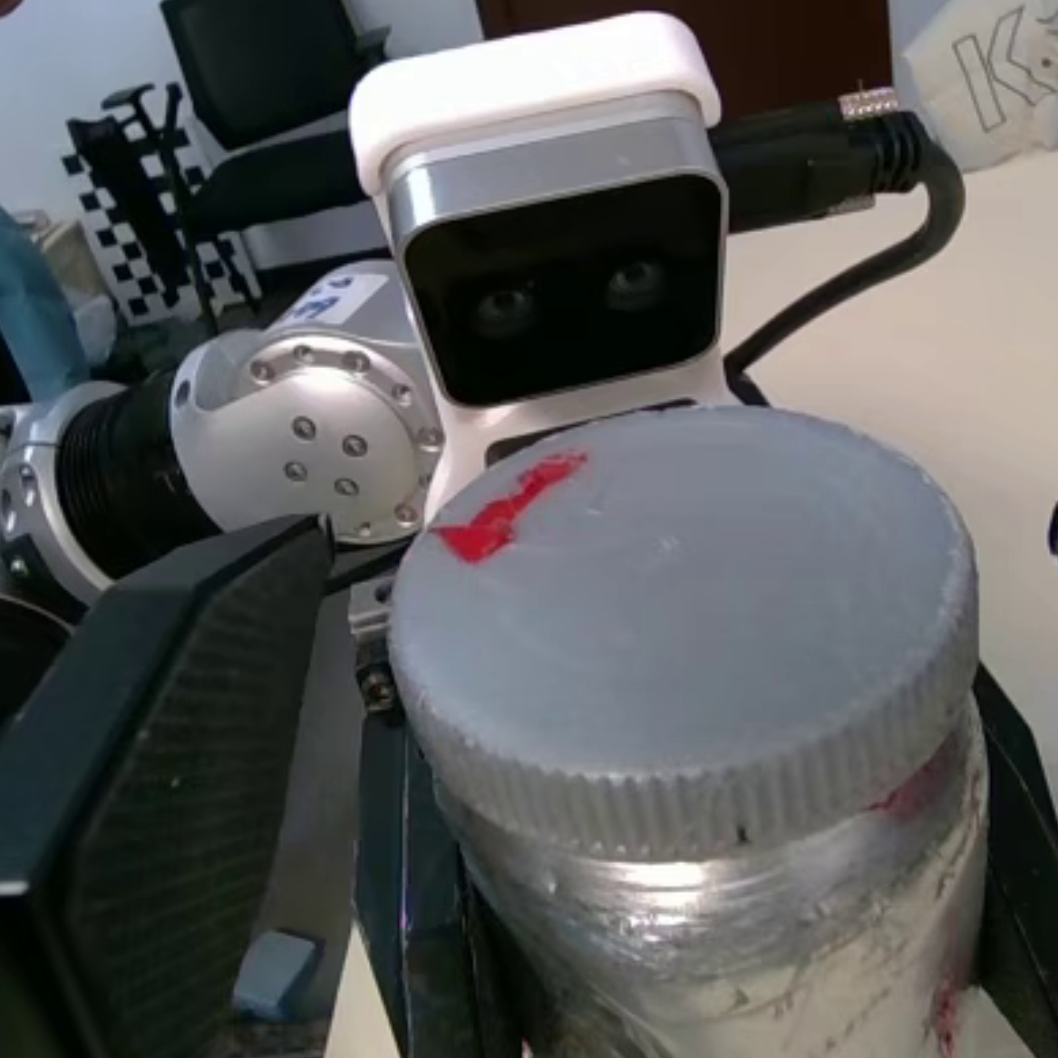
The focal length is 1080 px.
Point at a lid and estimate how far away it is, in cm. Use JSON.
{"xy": [681, 637], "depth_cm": 7.2}
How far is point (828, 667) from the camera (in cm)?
6.8
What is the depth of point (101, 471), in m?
0.256
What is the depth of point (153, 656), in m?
0.066
